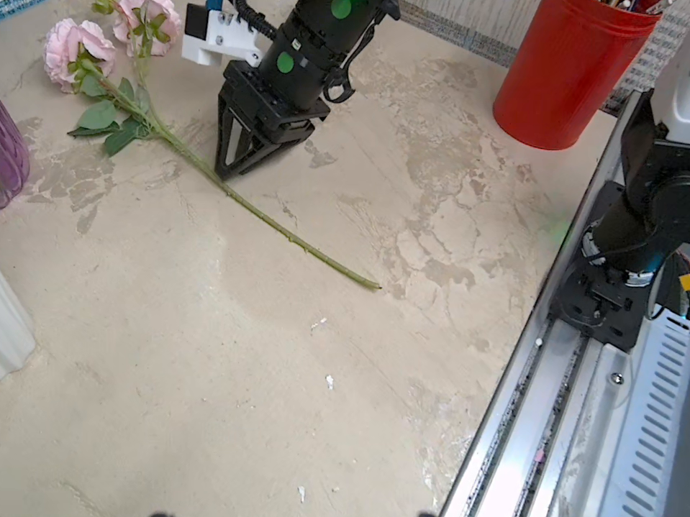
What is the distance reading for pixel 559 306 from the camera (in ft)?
1.474

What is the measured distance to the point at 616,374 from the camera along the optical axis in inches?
16.73

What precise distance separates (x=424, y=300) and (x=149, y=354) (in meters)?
0.239

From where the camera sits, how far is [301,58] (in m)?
0.393

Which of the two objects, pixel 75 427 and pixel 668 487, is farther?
pixel 668 487

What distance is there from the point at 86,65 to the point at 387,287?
1.317ft

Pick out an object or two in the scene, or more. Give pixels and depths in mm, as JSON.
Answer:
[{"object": "red pencil cup", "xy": [570, 62], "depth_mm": 522}]

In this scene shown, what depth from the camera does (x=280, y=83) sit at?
1.325 ft

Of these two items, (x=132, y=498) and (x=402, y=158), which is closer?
(x=132, y=498)

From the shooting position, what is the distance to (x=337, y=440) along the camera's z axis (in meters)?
0.353

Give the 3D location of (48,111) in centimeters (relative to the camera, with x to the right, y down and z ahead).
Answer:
(-32.9, -15.3, 50.7)

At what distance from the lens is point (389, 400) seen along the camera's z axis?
1.244 feet

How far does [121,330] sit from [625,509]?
0.394 m

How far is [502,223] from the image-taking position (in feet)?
1.680

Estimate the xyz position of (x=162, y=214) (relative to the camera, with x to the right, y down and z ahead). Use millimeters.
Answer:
(-176, -40, 449)

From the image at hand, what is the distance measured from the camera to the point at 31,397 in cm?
33.0

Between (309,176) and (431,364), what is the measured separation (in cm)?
22.3

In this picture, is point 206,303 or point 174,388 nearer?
point 174,388
